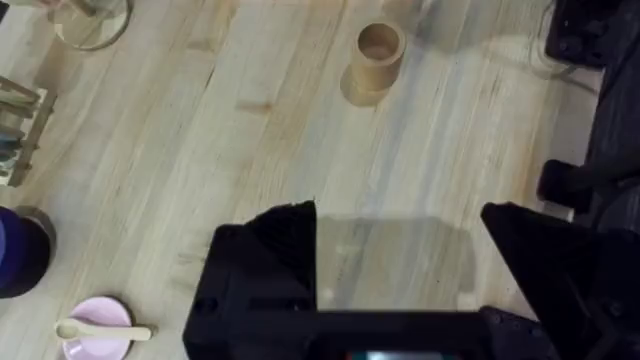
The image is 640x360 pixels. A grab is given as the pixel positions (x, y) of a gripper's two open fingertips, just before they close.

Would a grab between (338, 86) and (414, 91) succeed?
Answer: No

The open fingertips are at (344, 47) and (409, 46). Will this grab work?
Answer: Yes

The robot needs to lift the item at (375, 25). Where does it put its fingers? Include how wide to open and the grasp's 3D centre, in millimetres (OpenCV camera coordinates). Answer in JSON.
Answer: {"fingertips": [[343, 51], [410, 59]], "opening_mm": 77, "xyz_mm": [68, -146, 414]}

